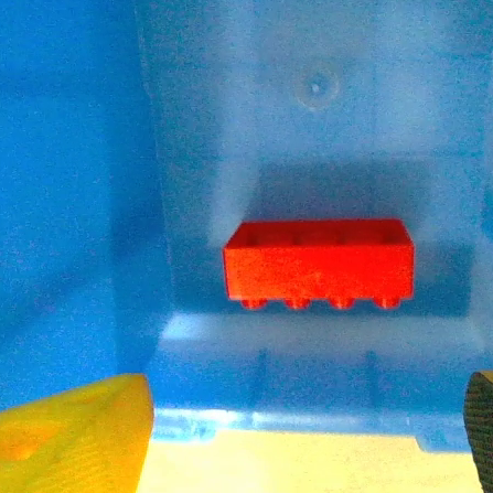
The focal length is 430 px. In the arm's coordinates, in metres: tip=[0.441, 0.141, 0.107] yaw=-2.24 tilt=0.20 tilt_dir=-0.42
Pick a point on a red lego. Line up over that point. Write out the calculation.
Red lego: pixel (319, 263)
Going straight down, the gripper lands at: (316, 290)
Offset right in the picture ≈ 0.001 m
Offset up in the picture ≈ 0.011 m
Picture right, in the arm's axes = (cos(yaw), sin(yaw)) = (cos(-2.24), sin(-2.24)) = (-0.620, -0.784)
Picture up, in the arm's axes = (-sin(yaw), cos(yaw)) = (0.784, -0.620)
Move = offset right × picture right + offset up × picture up = 0.001 × (-0.620, -0.784) + 0.011 × (0.784, -0.620) = (0.008, -0.008) m
Goal = tip + move = (0.441, 0.141) + (0.008, -0.008) = (0.449, 0.133) m
Distance to move = √(0.008² + (-0.008)²) = 0.011 m
Lined up to begin with (within 0.02 m)? 0.011 < 0.02, so yes
